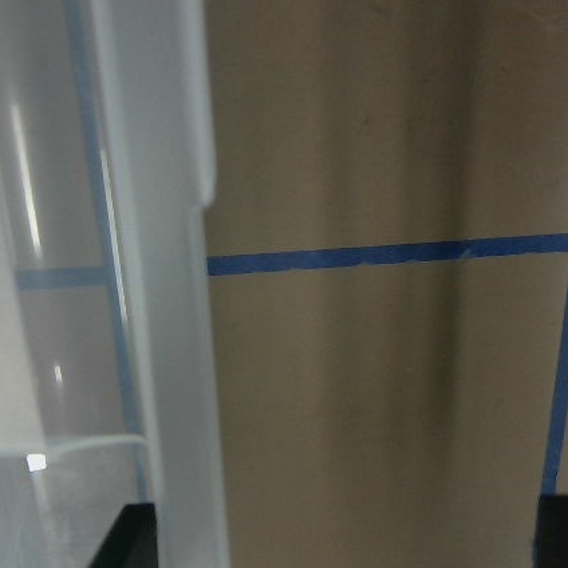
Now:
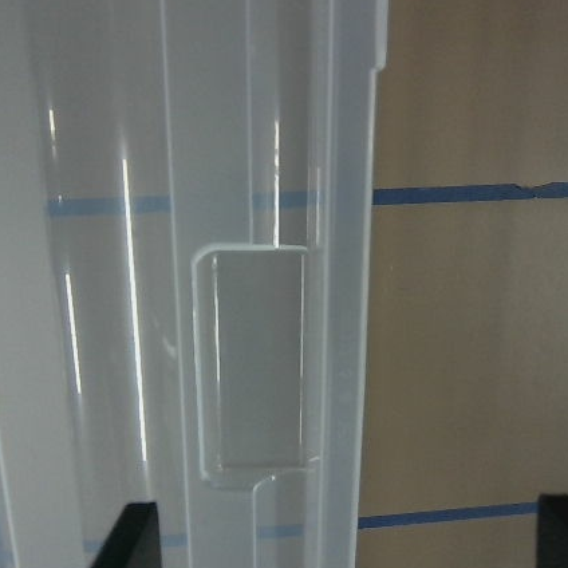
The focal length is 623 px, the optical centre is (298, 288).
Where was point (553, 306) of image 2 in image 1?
out of view
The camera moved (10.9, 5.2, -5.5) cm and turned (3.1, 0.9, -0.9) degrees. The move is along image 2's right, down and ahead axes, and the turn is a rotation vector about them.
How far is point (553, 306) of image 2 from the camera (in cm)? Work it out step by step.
Same point in image 1: out of view, so can't triangulate
Depth ≈ 42.2 cm
